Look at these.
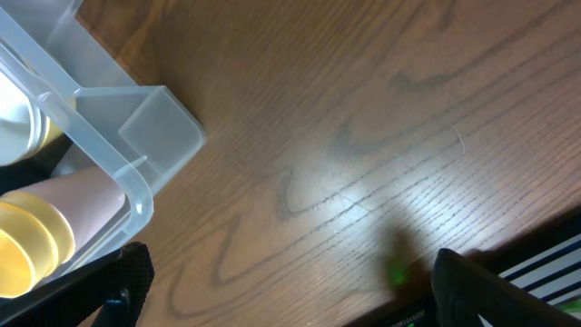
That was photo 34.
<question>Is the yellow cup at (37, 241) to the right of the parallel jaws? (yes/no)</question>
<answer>No</answer>
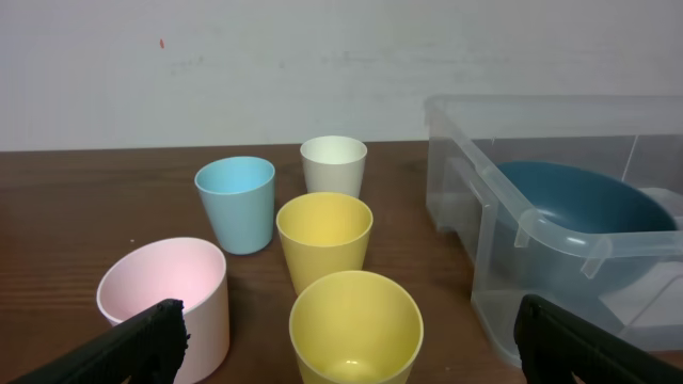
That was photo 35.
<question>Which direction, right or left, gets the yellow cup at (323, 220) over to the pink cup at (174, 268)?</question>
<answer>left</answer>
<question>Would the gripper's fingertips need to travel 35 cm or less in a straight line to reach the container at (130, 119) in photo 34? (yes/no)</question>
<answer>Yes</answer>
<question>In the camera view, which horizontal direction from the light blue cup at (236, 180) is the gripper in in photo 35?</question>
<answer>right</answer>
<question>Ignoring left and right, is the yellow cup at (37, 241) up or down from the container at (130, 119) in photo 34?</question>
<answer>down</answer>
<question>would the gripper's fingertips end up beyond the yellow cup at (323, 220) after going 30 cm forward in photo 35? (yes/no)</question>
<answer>Yes</answer>
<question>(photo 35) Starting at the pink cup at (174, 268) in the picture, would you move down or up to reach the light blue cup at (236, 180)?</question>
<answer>up</answer>
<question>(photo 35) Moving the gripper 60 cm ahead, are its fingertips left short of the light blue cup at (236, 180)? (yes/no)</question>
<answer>No</answer>
